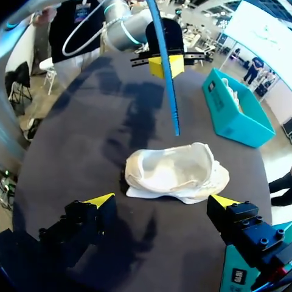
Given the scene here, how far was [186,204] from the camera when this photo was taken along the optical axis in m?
0.297

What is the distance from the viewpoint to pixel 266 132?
36.5 centimetres

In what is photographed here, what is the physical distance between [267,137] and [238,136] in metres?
0.174

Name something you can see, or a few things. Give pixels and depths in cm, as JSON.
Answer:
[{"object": "shoe", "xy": [172, 171], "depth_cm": 28.0}, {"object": "insole", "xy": [166, 66], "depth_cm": 9.5}]

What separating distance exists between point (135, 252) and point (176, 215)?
0.139m

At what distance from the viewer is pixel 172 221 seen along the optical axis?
0.884 feet

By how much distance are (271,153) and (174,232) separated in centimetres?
319.5

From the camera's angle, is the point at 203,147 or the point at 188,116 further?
the point at 188,116

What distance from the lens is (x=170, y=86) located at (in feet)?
0.352

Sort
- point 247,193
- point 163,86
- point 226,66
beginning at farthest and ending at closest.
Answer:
point 226,66
point 163,86
point 247,193

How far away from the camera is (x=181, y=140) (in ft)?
1.309

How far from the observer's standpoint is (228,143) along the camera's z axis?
1.445ft

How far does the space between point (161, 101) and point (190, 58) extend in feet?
0.967

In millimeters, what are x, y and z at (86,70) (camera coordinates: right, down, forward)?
(-312, -379, 517)

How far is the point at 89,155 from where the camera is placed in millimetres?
317

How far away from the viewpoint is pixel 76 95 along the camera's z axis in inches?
16.36

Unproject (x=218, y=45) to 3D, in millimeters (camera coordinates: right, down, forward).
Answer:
(3003, -4535, 3681)

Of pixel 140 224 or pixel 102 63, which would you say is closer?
pixel 140 224
